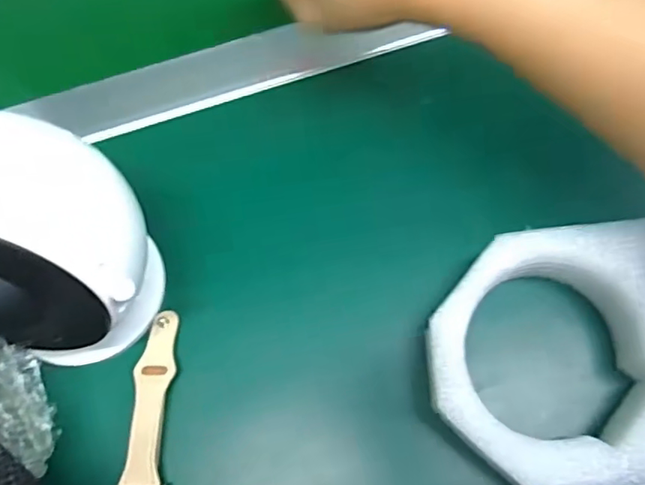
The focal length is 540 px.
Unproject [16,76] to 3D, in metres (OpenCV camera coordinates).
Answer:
(-0.453, -0.243, 0.872)

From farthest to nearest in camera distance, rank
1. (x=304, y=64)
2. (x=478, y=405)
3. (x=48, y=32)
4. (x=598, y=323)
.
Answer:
(x=48, y=32), (x=304, y=64), (x=598, y=323), (x=478, y=405)

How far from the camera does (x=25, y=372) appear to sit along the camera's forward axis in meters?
0.254

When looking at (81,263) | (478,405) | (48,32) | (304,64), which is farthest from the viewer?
(48,32)

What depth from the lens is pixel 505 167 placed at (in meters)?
0.337

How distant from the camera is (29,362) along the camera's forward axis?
0.842ft

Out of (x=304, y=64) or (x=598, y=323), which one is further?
(x=304, y=64)

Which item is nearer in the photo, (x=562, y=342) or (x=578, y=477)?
(x=578, y=477)

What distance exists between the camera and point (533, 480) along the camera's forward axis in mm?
222

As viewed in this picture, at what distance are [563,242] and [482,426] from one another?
9.7 cm

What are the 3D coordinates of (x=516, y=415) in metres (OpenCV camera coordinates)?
(0.107, 0.095, 0.282)

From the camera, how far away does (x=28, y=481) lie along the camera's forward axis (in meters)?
0.238

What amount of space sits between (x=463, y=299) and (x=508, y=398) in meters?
0.077

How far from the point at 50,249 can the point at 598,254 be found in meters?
0.237

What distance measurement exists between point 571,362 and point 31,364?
272mm

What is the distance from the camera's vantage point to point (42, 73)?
0.895 m

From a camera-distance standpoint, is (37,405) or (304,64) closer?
(37,405)

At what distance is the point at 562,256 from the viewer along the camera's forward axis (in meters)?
0.257

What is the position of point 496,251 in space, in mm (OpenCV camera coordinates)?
(86, 5, 258)

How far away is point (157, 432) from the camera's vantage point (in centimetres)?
27.2

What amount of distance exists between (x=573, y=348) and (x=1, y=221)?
27.1cm

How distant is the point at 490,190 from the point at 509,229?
2.8cm

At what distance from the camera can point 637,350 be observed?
0.822 ft
